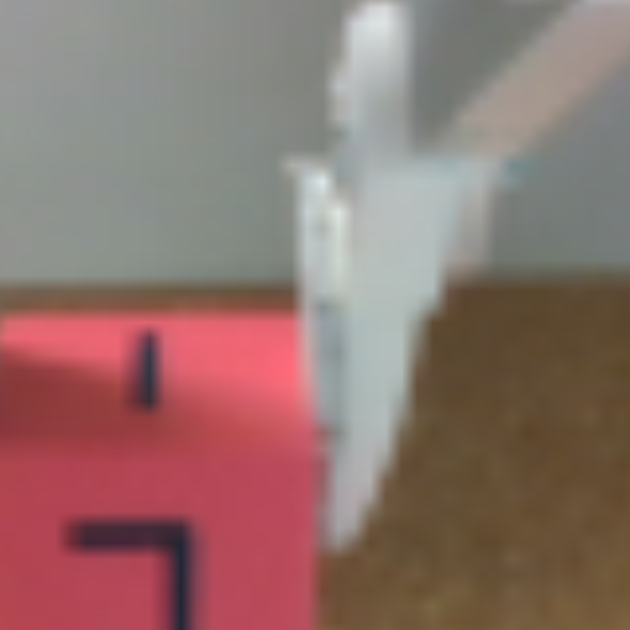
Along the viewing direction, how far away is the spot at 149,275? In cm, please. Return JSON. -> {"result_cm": 48.4}
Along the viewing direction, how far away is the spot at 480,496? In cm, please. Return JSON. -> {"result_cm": 35.8}
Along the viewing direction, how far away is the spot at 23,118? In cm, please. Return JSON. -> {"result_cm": 46.5}
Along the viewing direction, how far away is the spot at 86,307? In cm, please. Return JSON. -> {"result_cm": 46.4}
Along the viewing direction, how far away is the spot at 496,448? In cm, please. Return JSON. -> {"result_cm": 37.8}
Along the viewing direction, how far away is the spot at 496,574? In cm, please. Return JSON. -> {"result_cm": 32.8}
